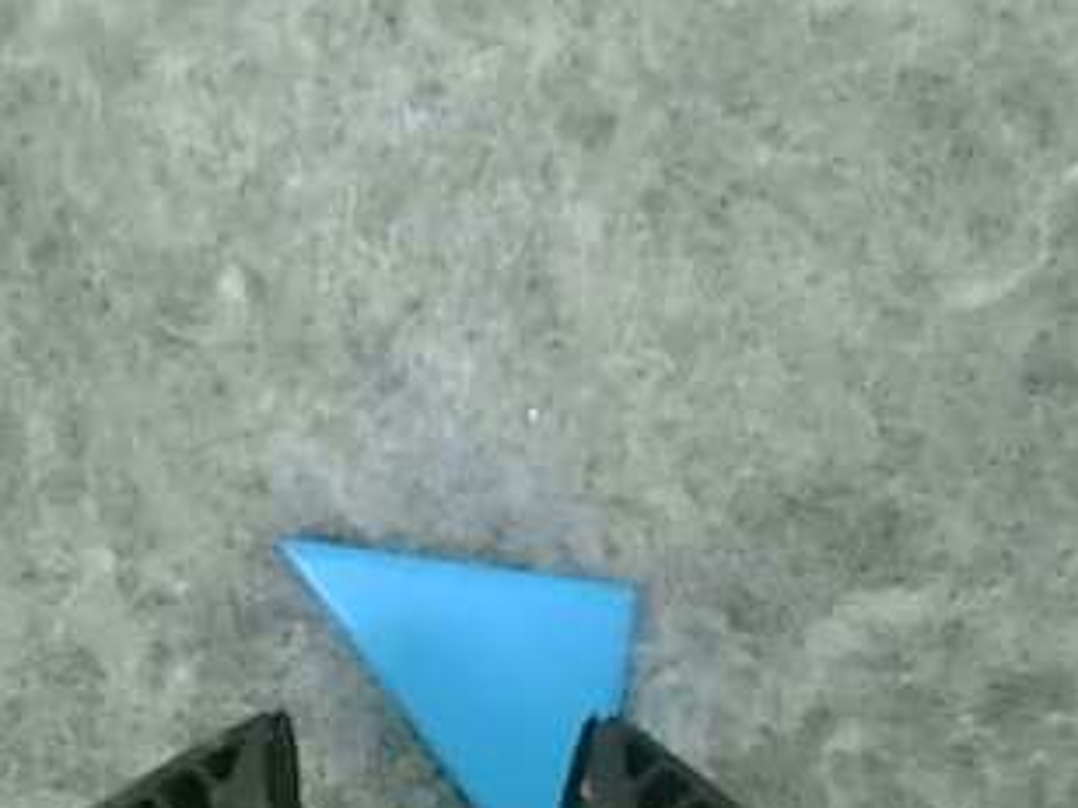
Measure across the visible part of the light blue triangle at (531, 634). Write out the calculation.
True size ≈ 2.2 cm
Edge pixels: (414, 722), (602, 582)
Size in pixels = √((602 − 414)² + (722 − 582)²) = 234 px
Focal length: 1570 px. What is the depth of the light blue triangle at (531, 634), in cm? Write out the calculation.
Depth = focal length × true size ÷ size in pixels = 1570 × 2.2 ÷ 234 = 14.8 cm
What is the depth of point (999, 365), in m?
0.167
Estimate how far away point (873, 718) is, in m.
0.162
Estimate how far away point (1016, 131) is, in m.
0.170
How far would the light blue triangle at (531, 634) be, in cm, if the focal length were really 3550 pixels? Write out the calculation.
Depth = focal length × true size ÷ size in pixels = 3550 × 2.2 ÷ 234 = 33.4 cm
